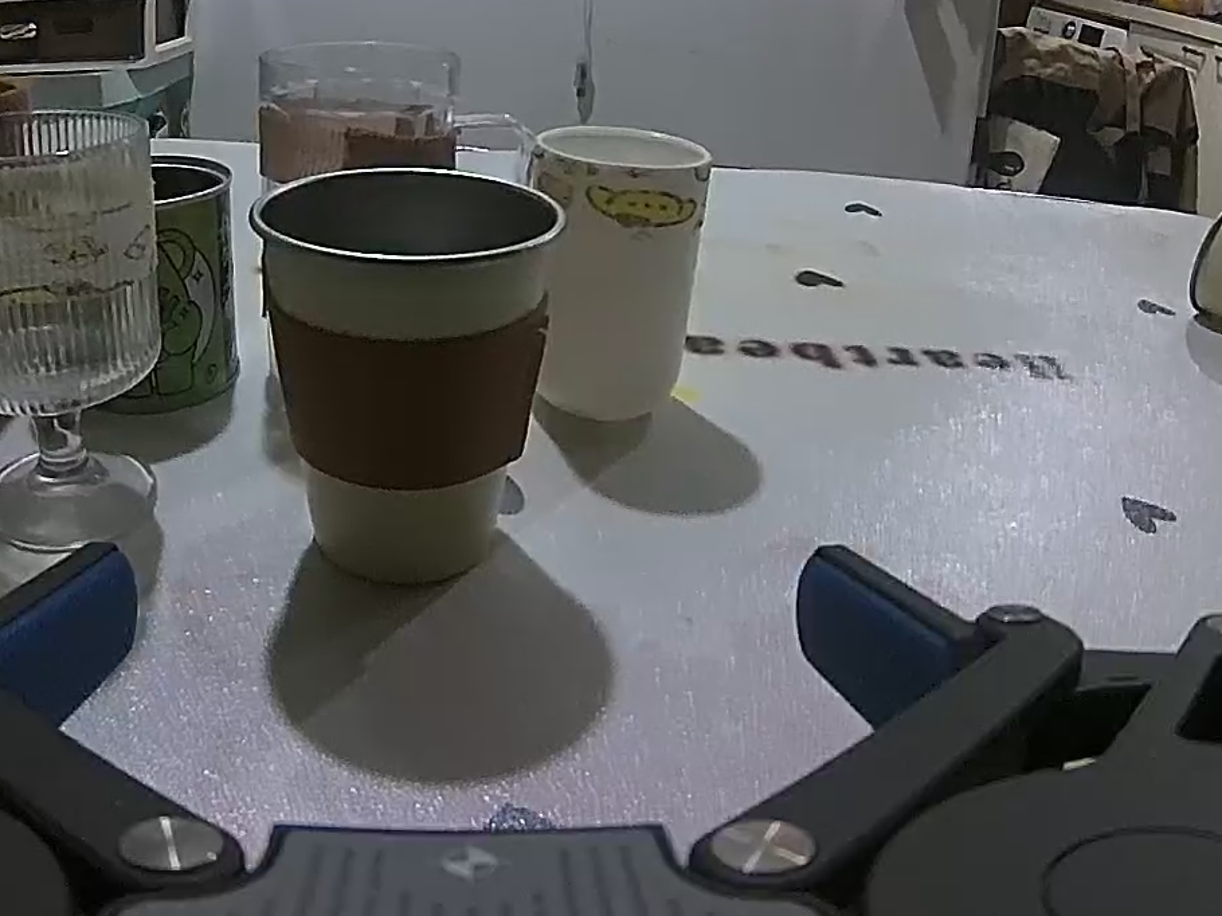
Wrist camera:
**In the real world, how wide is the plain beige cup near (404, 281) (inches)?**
2.8 inches

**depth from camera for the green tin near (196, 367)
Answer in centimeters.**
38.0 centimeters

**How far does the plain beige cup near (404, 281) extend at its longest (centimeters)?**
12.2 centimeters

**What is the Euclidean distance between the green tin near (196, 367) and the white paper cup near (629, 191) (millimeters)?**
177 millimeters

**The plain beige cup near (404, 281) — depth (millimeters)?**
239 millimeters

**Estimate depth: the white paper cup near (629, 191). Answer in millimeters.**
335 millimeters

